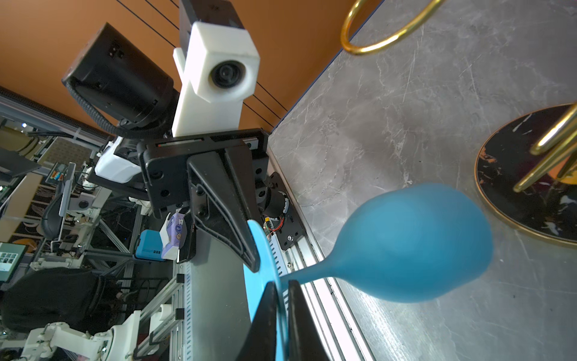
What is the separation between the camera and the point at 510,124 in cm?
26.4

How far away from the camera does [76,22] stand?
0.423 meters

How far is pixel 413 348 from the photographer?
0.265 meters

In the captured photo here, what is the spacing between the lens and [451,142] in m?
0.318

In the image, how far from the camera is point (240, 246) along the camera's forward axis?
13.0 cm

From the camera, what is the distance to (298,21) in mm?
554

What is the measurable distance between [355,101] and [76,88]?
475 millimetres

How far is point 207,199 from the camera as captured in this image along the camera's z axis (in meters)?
0.154

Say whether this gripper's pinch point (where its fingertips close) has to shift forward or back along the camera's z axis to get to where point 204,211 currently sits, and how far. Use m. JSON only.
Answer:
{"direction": "forward", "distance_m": 0.066}

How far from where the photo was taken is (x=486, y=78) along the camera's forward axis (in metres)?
0.318

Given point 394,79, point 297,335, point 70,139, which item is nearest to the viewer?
point 297,335

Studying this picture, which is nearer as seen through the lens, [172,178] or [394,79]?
[172,178]

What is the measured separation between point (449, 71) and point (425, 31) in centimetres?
12.3

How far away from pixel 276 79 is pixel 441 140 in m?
0.468

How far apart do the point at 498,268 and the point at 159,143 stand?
381mm

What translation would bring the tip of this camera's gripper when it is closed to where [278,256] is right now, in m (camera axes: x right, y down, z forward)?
(-0.006, 0.125, 0.369)

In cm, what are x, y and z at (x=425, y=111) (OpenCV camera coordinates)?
(25.8, -10.6, 36.2)

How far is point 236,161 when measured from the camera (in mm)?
150

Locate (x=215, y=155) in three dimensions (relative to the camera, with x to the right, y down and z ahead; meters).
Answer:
(-0.048, -0.013, 0.147)

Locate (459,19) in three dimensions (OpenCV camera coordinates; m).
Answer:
(0.336, -0.273, 0.381)

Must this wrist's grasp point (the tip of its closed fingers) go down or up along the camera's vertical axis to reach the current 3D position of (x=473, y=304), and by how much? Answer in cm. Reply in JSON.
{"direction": "down", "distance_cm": 9.6}

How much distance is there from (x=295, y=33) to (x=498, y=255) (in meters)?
0.608

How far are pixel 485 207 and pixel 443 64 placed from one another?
0.830 feet

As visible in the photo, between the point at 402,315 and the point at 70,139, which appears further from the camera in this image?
the point at 70,139

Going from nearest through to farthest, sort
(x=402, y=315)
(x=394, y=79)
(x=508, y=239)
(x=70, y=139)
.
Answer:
(x=508, y=239) → (x=402, y=315) → (x=394, y=79) → (x=70, y=139)

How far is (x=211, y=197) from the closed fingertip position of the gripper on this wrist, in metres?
0.070

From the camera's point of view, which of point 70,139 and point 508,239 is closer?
point 508,239
